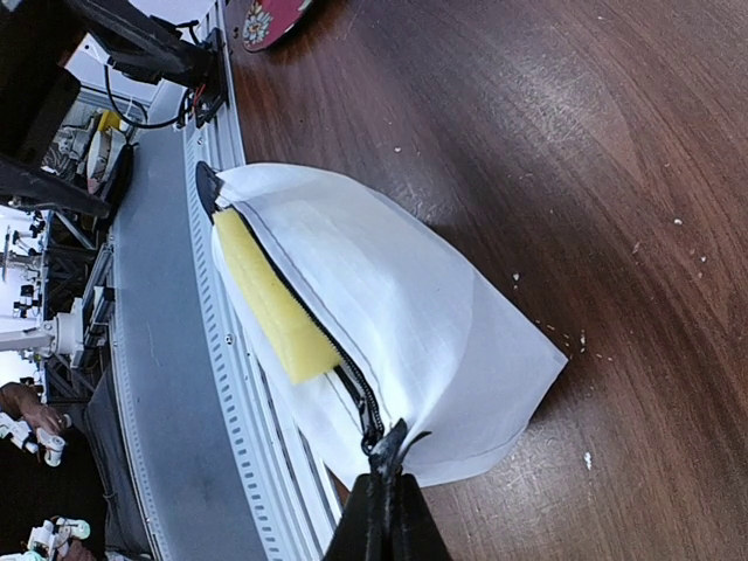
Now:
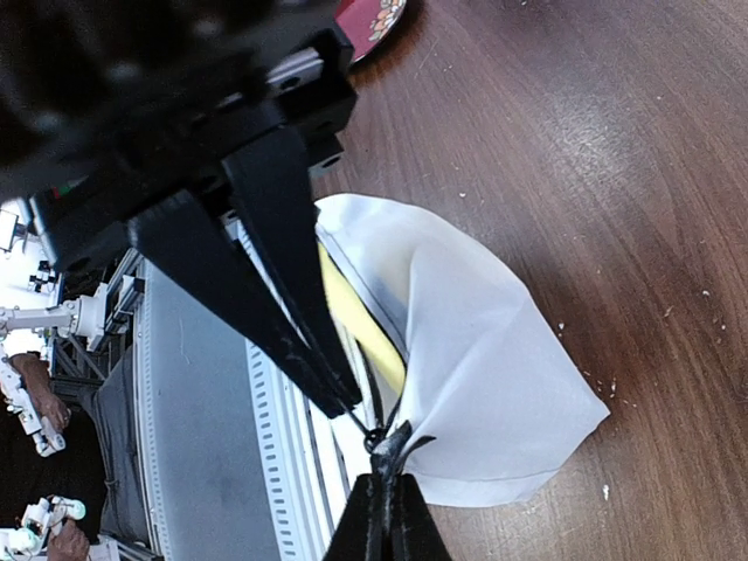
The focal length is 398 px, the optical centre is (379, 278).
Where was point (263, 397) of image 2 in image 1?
[227, 391]
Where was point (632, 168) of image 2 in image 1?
[578, 95]
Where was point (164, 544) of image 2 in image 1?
[164, 552]
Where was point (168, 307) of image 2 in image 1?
[137, 312]
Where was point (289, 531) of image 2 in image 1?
[269, 527]
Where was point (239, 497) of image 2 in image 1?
[220, 496]
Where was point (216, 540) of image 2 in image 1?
[208, 543]
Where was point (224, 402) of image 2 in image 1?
[195, 400]
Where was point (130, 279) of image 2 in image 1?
[100, 289]
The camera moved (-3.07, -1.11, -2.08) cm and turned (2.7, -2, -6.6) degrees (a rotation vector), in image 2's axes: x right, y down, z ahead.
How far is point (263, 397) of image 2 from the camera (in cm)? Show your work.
Match in image 1: (227, 391)
Lens distortion: too large to triangulate
Estimated depth ≈ 38.6 cm
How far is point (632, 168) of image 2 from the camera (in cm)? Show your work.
Match in image 1: (578, 95)
Lens distortion: too large to triangulate
Estimated depth ≈ 20.7 cm
